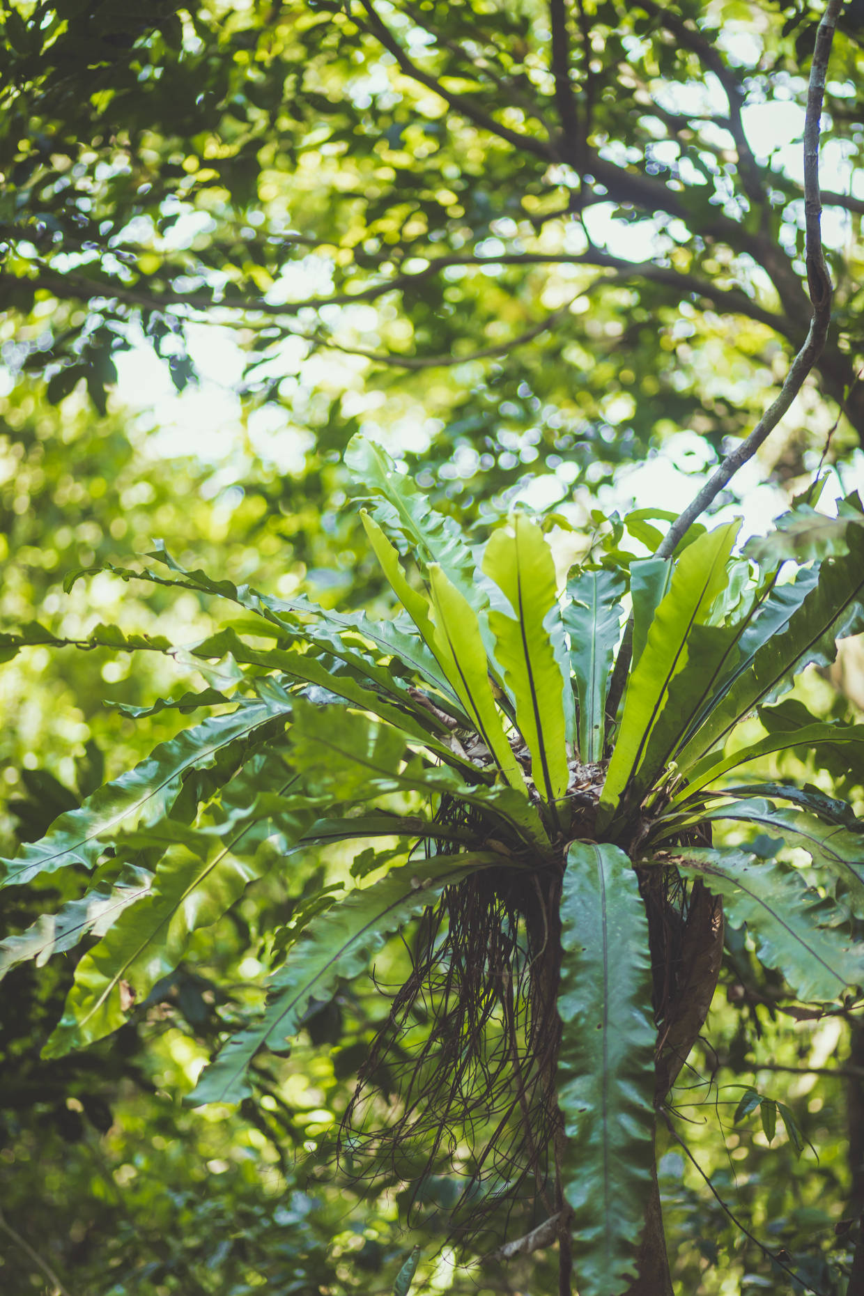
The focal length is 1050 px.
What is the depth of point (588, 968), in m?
0.927
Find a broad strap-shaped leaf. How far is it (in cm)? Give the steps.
Location: (288, 628)
Edge pixels: (74, 577), (443, 678)
Apparent span = √((443 − 74)² + (678 − 577)²) = 383 px
Physical span ≈ 44.7 cm
Depth = focal length × physical span ÷ apparent span = 1050 × 44.7 ÷ 383 = 122.5 cm
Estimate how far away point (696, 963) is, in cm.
110.1
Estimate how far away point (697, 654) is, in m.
1.046
